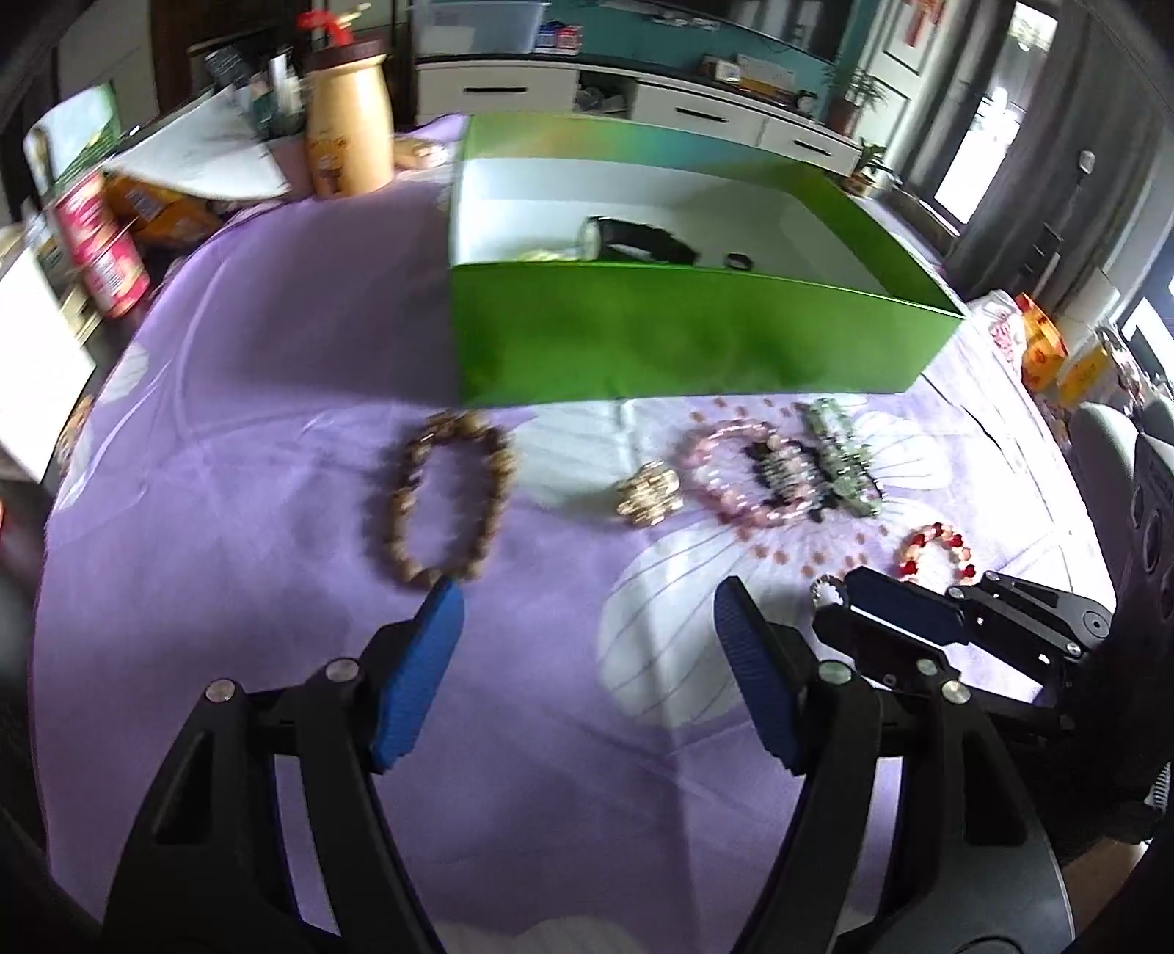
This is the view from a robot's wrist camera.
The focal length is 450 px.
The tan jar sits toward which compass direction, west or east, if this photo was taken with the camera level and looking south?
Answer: east
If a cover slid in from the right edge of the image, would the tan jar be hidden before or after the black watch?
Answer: after
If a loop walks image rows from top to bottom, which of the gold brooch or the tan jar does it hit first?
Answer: the tan jar
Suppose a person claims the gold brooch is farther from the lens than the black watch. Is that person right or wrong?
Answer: wrong
